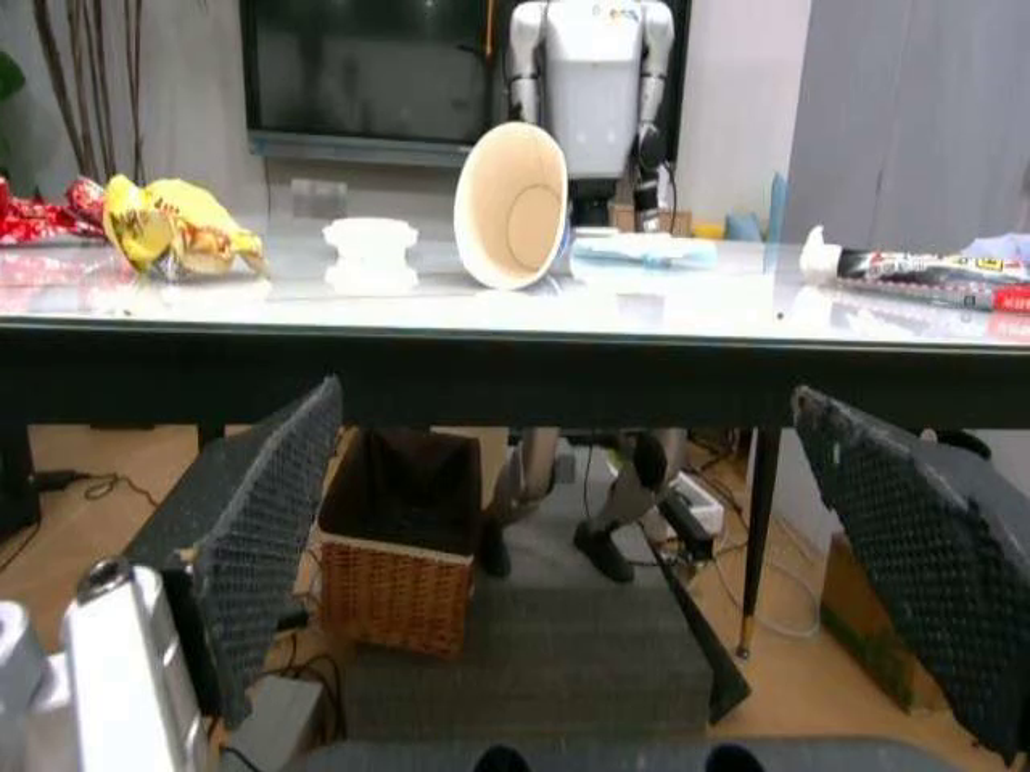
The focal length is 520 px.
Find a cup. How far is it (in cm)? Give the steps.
Position in the image: (512, 203)
Edge pixels: (454, 205), (567, 205)
Apparent size = 567 - 454 = 113 px
Actual size ≈ 8.4 cm
Depth = focal length · actual size / apparent size = 520 · 8.4 / 113 = 38.7 cm
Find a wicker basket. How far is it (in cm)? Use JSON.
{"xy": [395, 563], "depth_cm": 102.1}
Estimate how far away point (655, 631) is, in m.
1.177
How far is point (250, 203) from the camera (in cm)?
241.1
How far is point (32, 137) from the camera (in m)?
2.256
